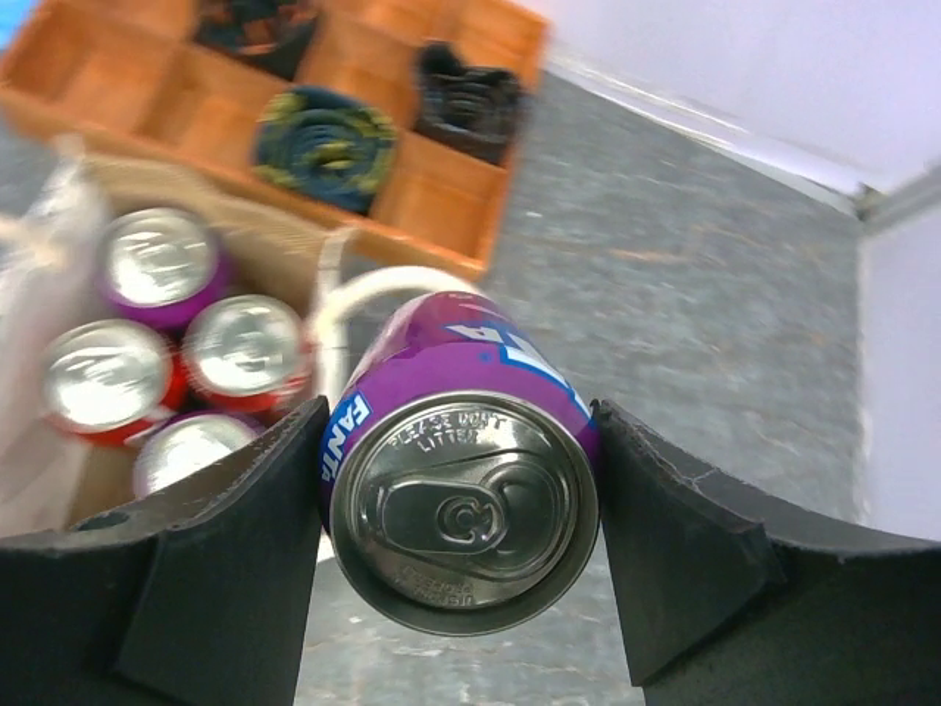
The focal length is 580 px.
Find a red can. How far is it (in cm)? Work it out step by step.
Pixel: (246, 352)
Endpoints: (231, 411), (264, 298)
Size in pixels = √((264 - 231)² + (411 - 298)²) = 118 px
Real size ≈ 6.1 cm
Depth = focal length · real size / size in pixels = 580 · 6.1 / 118 = 30.0 cm
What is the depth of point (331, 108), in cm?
41.5
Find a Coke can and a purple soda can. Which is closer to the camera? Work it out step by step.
Coke can: at (112, 381), depth ≈ 27.4 cm
Purple soda can: at (459, 447), depth ≈ 11.0 cm
Depths: 11.0 < 27.4
Closer to the camera: purple soda can
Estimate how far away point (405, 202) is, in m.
0.468
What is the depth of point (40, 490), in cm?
31.1
